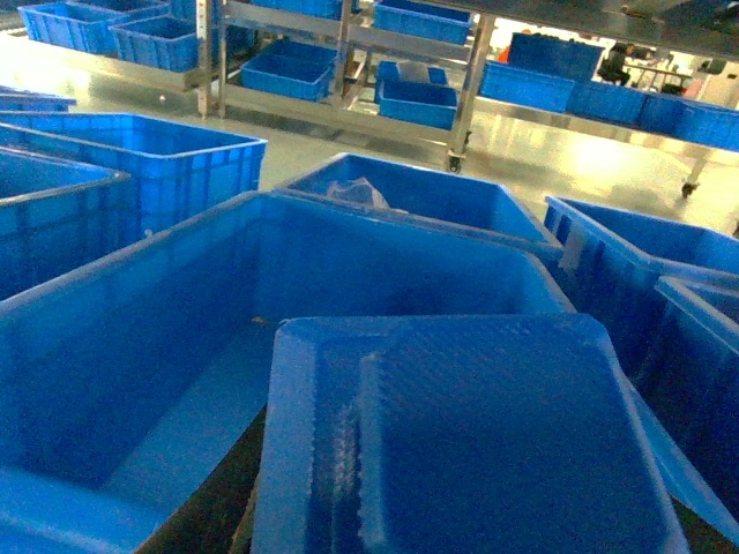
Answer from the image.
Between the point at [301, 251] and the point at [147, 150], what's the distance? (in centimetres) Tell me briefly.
It's about 67.0 centimeters.

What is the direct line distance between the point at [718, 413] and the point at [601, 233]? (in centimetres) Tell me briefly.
Estimated: 32.5 centimeters.

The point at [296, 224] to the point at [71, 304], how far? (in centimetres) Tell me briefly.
Just about 29.7 centimeters.

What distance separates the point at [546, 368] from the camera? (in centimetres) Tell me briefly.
The depth is 6.5 centimeters.

